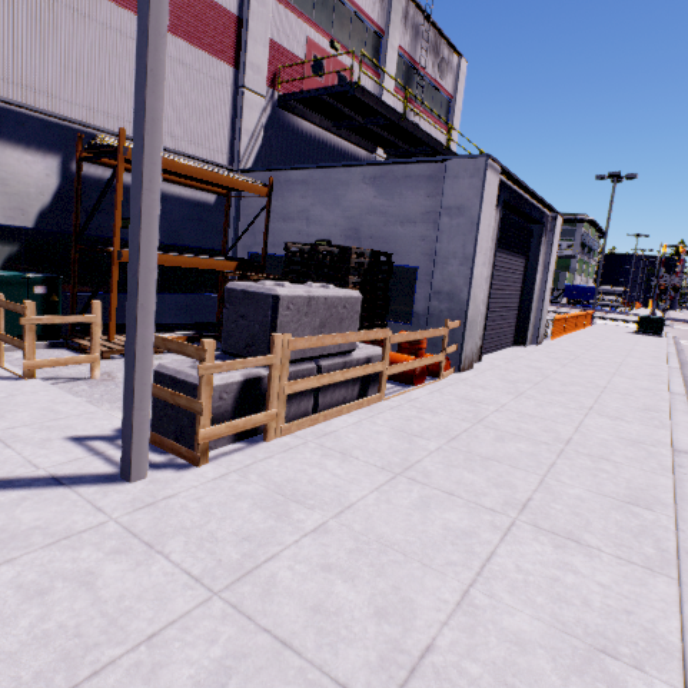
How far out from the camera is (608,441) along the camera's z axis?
22.6 ft

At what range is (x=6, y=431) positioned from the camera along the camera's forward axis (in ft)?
16.9

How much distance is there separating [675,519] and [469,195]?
7.57m

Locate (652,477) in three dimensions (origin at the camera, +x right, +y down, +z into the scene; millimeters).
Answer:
(3795, 1621, 5692)

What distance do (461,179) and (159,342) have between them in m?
8.00

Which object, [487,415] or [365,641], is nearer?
[365,641]

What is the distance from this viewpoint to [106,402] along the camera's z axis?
268 inches

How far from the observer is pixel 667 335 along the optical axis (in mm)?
28105

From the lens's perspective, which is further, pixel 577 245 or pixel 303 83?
pixel 577 245

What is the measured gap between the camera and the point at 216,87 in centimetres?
1338

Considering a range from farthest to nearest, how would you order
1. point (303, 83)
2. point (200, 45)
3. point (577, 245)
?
1. point (577, 245)
2. point (303, 83)
3. point (200, 45)

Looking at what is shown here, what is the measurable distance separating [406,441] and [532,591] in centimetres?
280

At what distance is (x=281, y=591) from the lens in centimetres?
311

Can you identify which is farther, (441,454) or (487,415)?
(487,415)

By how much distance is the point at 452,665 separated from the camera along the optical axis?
2662 millimetres

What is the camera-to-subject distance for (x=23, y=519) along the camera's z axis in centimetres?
359

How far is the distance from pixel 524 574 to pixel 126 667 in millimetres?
2733

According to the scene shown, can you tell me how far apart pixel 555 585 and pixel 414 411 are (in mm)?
4054

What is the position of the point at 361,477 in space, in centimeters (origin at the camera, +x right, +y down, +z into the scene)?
(18, 140, 490)

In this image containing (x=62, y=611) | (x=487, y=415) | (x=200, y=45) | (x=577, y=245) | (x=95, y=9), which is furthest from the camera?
(x=577, y=245)

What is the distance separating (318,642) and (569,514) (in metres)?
2.99

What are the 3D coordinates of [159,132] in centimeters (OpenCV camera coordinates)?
(-159, -183, 388)

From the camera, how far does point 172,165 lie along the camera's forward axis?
34.5ft
